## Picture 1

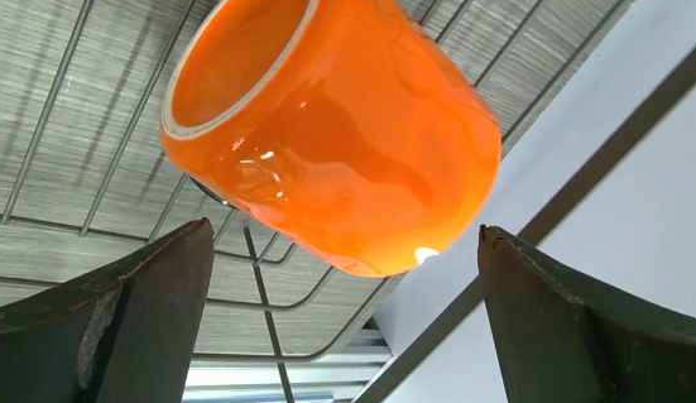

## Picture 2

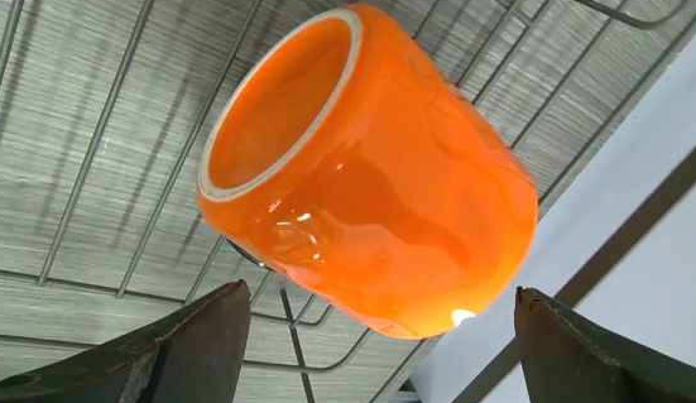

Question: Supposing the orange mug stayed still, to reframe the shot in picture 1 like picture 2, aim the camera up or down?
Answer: up

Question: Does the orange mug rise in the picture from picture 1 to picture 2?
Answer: no

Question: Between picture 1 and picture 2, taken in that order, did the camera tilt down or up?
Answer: up

